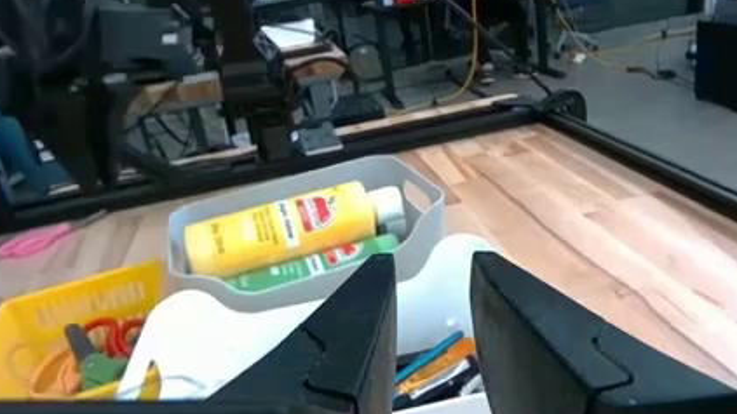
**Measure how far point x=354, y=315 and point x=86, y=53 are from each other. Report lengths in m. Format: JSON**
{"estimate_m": 0.348}

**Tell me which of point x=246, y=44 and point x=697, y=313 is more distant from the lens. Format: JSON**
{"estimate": "point x=246, y=44"}

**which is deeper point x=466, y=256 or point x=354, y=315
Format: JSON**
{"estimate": "point x=466, y=256"}

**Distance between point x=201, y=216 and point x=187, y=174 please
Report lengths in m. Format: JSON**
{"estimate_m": 0.301}

